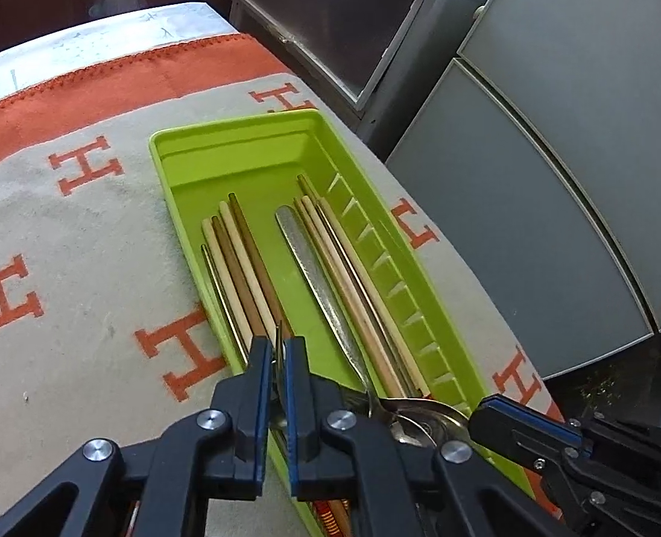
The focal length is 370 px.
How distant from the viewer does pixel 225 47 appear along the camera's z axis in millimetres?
310

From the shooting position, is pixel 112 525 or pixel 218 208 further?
pixel 218 208

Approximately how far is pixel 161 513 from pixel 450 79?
25.71 inches

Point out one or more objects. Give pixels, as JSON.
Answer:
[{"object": "fork", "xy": [277, 349]}]

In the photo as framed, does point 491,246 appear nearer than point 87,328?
No

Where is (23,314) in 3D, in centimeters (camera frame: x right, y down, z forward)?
(-17.0, 3.0, 15.5)

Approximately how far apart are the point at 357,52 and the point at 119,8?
60.2cm

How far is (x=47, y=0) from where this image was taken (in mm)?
495

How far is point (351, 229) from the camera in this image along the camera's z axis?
0.803ft

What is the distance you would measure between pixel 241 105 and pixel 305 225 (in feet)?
0.410

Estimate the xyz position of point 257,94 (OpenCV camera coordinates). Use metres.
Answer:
(-0.061, -0.150, 0.292)

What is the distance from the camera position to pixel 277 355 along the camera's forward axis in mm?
123

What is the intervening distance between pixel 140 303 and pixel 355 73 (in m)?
0.645

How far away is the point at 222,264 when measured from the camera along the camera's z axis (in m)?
0.208

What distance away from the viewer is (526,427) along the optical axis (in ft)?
0.421

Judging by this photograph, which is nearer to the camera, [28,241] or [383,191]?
[28,241]

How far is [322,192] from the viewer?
25.8cm

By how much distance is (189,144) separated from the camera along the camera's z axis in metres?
0.202
